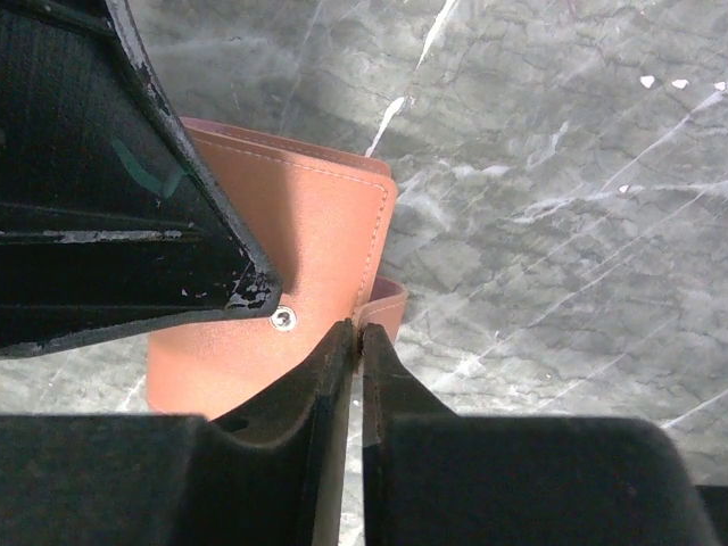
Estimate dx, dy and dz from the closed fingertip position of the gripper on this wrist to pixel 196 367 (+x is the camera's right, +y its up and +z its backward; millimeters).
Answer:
(-55, -14, -19)

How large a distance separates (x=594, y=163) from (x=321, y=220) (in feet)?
0.318

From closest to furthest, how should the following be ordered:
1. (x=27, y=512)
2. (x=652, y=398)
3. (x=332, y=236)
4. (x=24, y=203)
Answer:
(x=27, y=512), (x=24, y=203), (x=332, y=236), (x=652, y=398)

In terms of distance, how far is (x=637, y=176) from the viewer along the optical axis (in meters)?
0.168

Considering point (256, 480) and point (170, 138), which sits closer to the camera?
point (256, 480)

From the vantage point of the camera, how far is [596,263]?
0.589ft

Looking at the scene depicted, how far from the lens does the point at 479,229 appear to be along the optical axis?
0.177 meters

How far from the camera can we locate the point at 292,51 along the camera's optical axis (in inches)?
6.33

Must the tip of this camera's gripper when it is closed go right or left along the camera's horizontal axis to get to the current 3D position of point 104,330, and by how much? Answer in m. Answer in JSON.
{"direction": "left", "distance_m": 0.055}

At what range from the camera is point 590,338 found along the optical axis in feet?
0.622

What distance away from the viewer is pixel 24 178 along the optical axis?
92mm

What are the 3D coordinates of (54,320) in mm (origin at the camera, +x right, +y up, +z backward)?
(-64, -10, -103)

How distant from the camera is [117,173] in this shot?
103 mm

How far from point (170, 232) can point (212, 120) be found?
0.226ft

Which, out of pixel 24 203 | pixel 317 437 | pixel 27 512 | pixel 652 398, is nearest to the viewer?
pixel 27 512

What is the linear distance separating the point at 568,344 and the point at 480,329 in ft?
0.116

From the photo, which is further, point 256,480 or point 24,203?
point 24,203

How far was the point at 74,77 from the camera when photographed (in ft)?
0.296

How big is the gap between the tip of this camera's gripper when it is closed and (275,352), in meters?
0.031

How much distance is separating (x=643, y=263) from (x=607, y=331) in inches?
1.15

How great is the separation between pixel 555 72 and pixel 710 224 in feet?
0.261

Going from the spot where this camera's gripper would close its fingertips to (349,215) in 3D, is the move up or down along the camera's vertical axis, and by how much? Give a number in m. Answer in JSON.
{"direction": "up", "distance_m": 0.035}

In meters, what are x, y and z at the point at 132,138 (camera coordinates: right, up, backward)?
(-0.047, 0.028, -0.101)

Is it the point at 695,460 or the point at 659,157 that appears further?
the point at 695,460

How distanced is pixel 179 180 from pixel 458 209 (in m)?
0.099

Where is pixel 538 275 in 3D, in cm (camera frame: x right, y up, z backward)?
(6.5, -0.1, -18.2)

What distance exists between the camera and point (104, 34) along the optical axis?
0.088 metres
